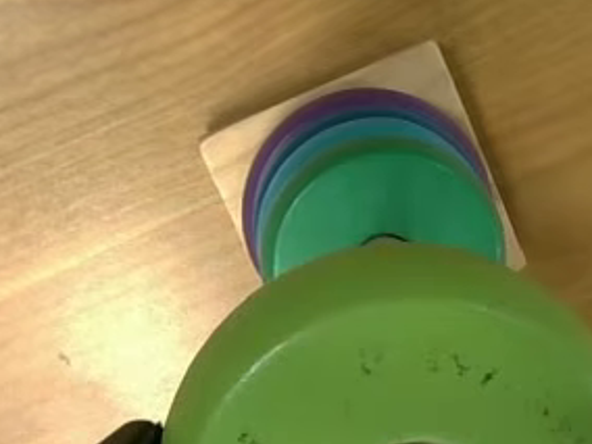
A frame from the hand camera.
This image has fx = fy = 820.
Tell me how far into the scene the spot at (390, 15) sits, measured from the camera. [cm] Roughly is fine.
Approximately 27 cm.
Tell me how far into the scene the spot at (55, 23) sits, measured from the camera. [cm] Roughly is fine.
Approximately 28 cm.
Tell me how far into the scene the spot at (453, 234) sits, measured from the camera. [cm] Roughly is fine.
Approximately 19 cm.
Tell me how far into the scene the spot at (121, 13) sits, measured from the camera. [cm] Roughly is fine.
Approximately 28 cm.
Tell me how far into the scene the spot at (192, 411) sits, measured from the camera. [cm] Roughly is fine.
Approximately 9 cm.
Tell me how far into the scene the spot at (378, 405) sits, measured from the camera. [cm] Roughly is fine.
Approximately 8 cm.
